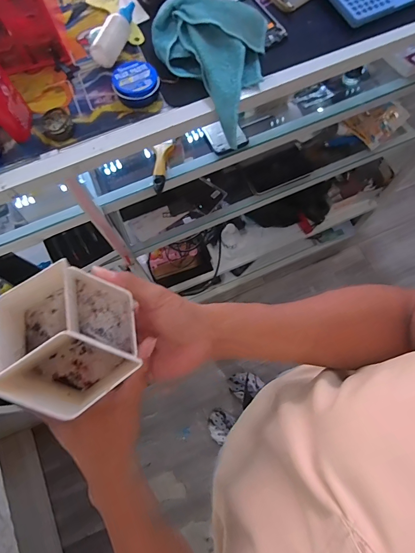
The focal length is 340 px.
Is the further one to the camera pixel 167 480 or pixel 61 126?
pixel 167 480

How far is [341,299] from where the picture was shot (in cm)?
38.8

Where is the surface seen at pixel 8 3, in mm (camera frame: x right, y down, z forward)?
(-265, -364, 454)

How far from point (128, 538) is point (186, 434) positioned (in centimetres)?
107.1

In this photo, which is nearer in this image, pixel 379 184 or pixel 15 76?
pixel 15 76

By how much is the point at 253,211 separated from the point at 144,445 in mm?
958

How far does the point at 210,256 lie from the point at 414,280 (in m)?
0.933

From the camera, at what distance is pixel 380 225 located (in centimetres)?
149.6

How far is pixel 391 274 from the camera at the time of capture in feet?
4.931

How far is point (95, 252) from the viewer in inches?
35.61

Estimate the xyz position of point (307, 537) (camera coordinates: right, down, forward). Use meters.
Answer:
(0.063, 0.166, 0.217)

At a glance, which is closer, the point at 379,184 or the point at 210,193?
the point at 210,193

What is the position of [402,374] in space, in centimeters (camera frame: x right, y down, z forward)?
(15.0, 7.6, 26.3)

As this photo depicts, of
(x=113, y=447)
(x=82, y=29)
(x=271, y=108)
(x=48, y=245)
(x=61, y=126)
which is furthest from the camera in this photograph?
(x=271, y=108)

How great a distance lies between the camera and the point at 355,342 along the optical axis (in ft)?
1.249

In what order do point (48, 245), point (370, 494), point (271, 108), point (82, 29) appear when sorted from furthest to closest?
point (271, 108), point (48, 245), point (82, 29), point (370, 494)

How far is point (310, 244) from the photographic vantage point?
1.497 meters

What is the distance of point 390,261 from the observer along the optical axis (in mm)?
1503

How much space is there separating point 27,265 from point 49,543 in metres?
0.958

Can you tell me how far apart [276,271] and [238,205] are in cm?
49.8

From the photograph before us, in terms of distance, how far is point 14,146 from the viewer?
1.560ft

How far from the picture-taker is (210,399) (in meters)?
1.377

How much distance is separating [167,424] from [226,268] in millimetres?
657
